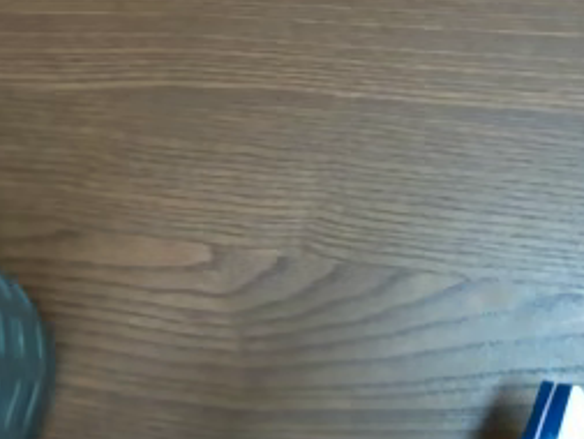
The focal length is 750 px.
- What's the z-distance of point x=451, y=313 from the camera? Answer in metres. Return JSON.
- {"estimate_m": 0.376}
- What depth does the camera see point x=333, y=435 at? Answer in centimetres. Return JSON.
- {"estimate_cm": 36.9}
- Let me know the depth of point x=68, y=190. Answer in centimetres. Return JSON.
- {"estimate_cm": 42.0}
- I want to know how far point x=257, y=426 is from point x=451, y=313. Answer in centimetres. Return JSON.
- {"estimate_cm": 11.3}
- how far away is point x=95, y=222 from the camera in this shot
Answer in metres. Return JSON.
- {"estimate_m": 0.413}
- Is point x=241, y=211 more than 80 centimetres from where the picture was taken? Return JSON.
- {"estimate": false}
